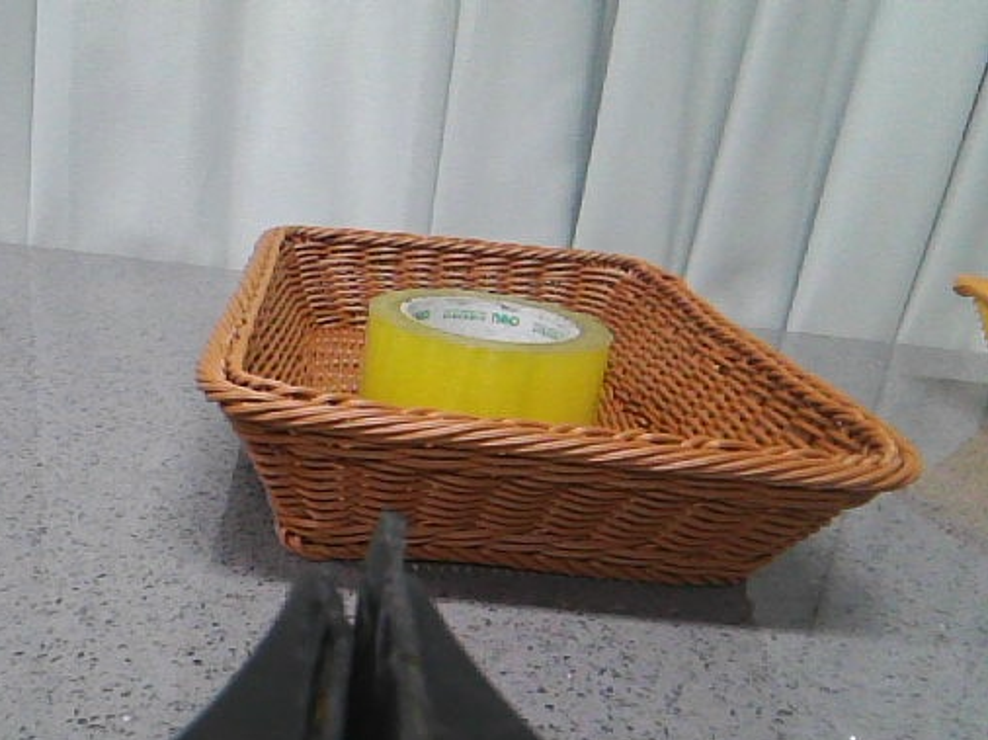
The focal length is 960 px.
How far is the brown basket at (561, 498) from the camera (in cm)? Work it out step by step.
Real size: about 23.9 cm
Edge pixels: (200, 385), (896, 431)
Size in pixels = sqrt((896 - 200)^2 + (431 - 385)^2) = 698 px
Distance from the camera = focal length * real size / size in pixels = 960 * 23.9 / 698 = 32.9 cm
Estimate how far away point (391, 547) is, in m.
0.122
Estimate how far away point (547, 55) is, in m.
0.724
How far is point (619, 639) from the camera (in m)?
0.314
